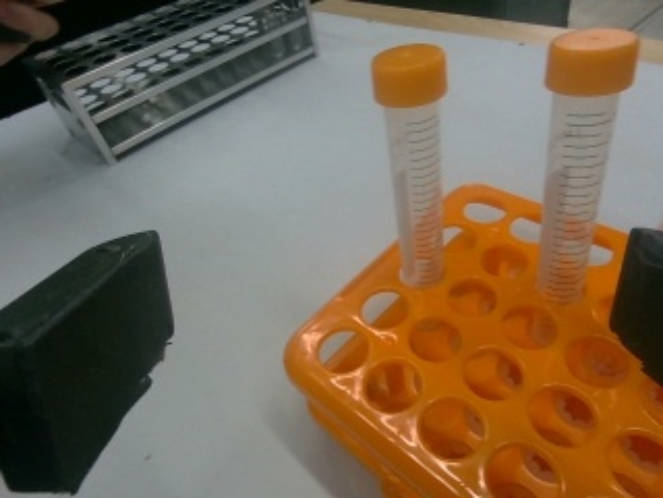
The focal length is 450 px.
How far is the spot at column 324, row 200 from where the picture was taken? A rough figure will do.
roughly 30 centimetres
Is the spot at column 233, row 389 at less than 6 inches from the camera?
no
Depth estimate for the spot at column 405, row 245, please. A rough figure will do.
roughly 16 centimetres
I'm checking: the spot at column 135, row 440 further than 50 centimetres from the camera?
no
